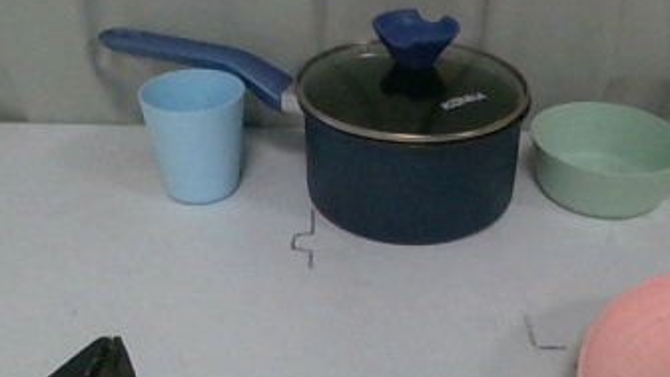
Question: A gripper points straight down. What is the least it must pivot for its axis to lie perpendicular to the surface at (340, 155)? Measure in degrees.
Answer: 82

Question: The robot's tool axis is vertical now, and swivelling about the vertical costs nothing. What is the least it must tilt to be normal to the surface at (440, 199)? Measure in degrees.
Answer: 84

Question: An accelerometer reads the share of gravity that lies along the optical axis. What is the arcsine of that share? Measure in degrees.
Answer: 32

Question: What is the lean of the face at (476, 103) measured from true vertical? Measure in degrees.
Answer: 81

